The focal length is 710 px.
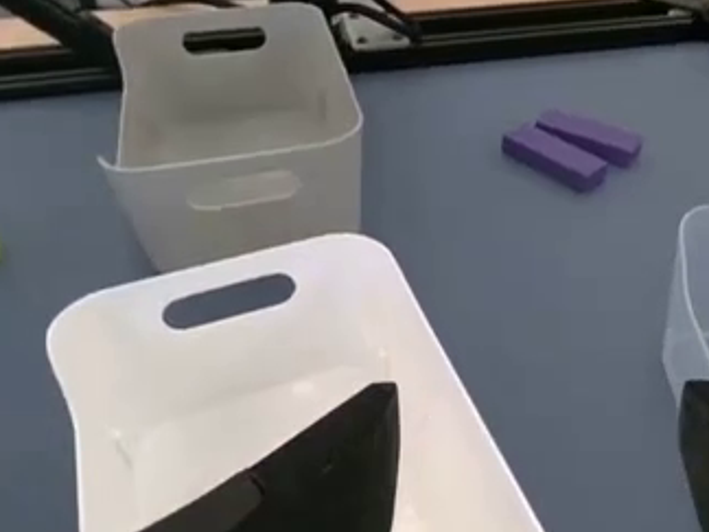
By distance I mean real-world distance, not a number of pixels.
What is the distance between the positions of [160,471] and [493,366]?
0.535 ft

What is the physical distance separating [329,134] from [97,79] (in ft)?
0.641

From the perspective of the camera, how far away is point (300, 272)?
32.4 centimetres

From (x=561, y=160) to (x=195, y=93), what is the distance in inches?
10.39

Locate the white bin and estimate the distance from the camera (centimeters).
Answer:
(149, 338), 31.5 centimeters

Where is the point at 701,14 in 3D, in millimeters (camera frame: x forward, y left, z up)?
(605, -314, 230)

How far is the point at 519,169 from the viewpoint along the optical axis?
0.482 metres

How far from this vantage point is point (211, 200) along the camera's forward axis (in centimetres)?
38.8

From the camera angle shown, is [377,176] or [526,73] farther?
[526,73]

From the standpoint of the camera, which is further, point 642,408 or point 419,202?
point 419,202

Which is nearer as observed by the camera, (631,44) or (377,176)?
(377,176)

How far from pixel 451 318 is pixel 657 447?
12.7cm

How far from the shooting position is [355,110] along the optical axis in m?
0.399

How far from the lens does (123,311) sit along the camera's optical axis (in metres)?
0.303

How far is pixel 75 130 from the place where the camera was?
0.549 m

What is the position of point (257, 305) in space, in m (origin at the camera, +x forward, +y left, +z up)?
(0.401, 0.051, -0.022)

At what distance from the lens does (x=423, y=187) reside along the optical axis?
474mm

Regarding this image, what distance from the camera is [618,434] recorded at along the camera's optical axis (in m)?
0.318
